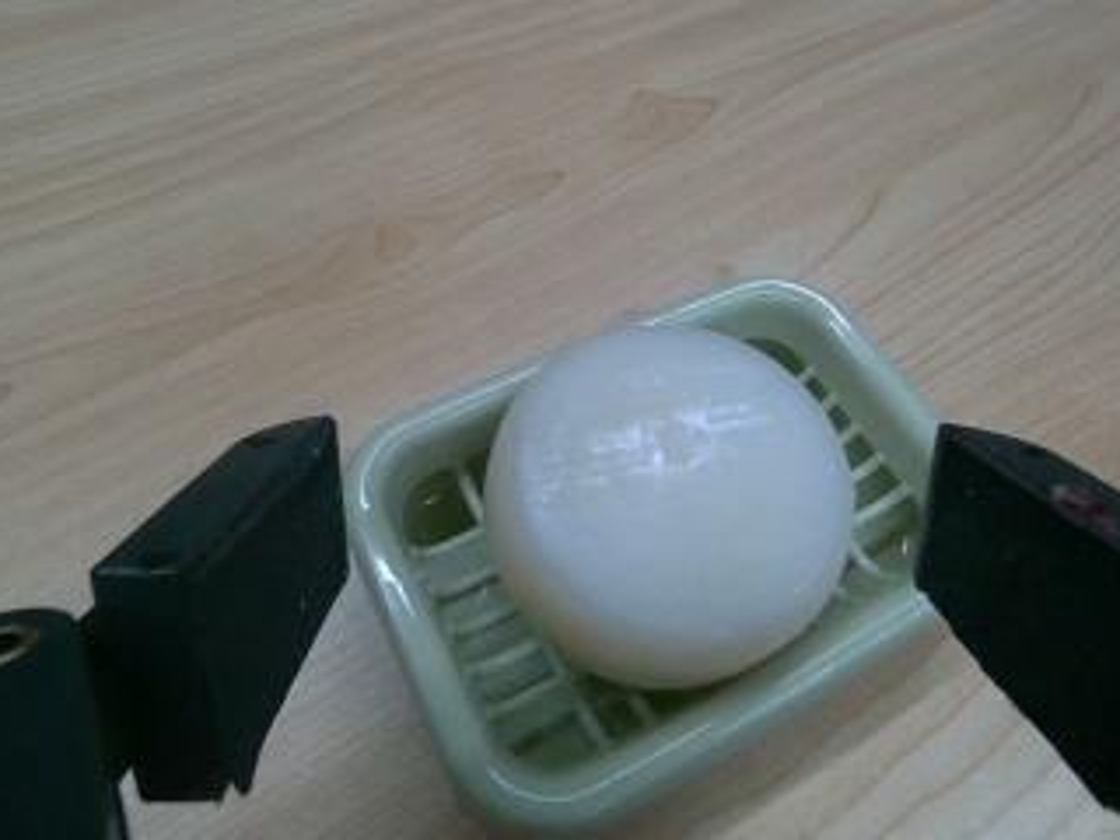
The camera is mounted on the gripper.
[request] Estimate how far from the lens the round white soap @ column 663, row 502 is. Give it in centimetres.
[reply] That's 12.7 centimetres.
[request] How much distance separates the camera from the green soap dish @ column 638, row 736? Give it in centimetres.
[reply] 13.2 centimetres.
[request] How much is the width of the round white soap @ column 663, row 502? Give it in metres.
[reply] About 0.064 metres, judging by the image.
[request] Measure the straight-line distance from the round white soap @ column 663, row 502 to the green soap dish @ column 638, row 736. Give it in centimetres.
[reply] About 4.2 centimetres, straight-line.
